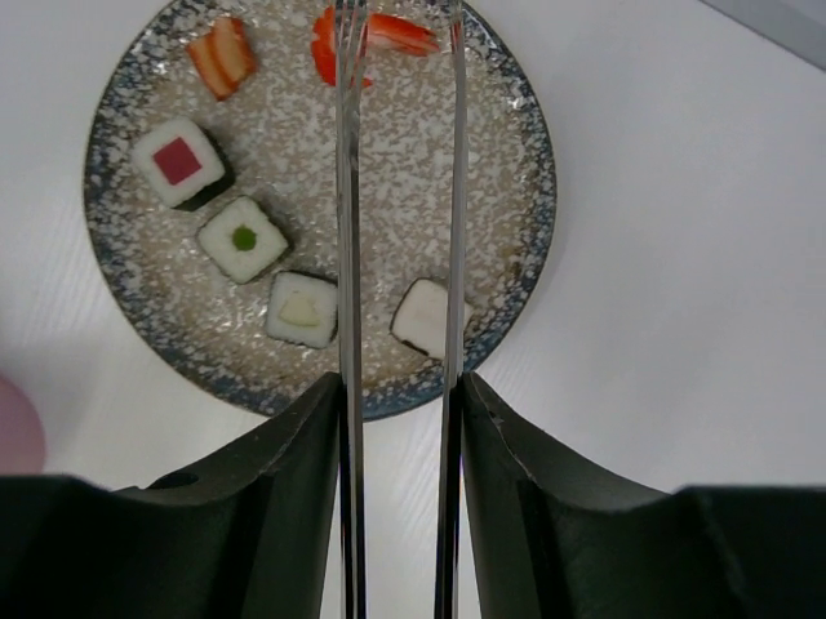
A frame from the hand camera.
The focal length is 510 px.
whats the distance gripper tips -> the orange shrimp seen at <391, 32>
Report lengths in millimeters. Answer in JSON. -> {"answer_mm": 232}
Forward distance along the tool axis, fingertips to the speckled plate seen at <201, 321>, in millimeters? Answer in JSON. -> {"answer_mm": 118}
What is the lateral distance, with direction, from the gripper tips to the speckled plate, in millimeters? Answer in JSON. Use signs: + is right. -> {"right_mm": -127}
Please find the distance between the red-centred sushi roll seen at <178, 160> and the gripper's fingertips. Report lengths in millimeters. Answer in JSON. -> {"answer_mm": 211}
